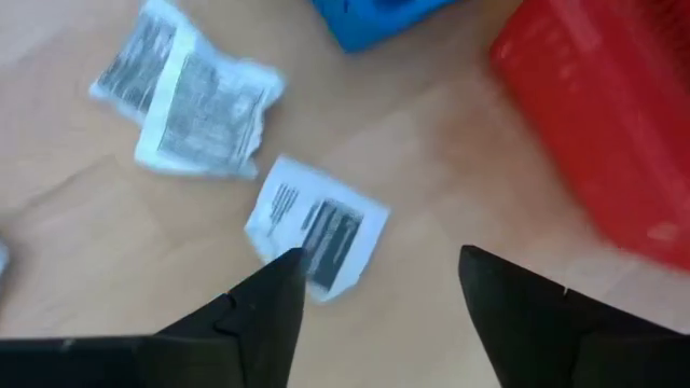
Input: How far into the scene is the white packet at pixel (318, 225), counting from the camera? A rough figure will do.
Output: Close to 15cm.
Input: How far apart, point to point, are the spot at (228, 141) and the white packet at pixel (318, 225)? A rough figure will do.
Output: I'd say 5cm.
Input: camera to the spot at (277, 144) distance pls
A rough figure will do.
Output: I'd say 15cm.
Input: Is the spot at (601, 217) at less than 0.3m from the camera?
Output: yes
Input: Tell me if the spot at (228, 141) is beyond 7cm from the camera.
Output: yes
